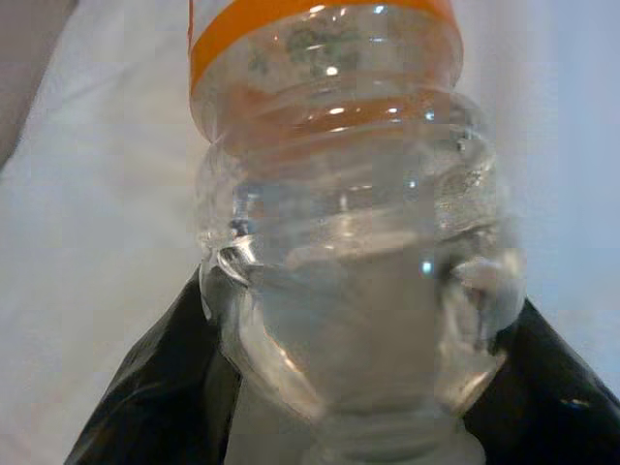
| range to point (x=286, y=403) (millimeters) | 67 |
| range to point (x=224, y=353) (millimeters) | 67 |
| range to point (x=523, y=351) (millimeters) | 63 |
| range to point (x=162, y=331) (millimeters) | 67 |
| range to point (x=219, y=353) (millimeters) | 65 |
